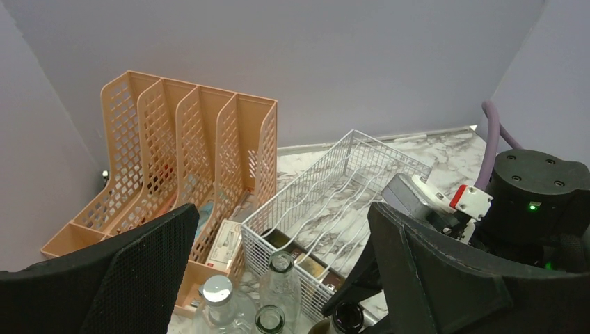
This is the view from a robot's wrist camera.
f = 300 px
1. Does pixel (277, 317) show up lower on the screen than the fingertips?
yes
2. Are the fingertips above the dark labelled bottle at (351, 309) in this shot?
yes
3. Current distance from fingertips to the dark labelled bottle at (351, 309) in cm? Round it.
about 21 cm
